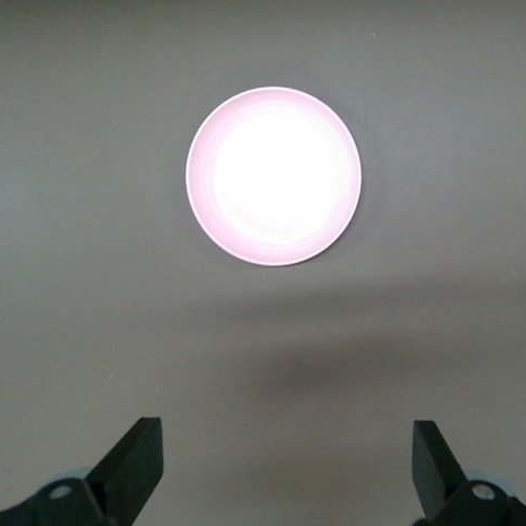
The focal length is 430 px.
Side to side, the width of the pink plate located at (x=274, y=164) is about 195 mm.
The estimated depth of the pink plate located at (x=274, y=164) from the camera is 488 mm.
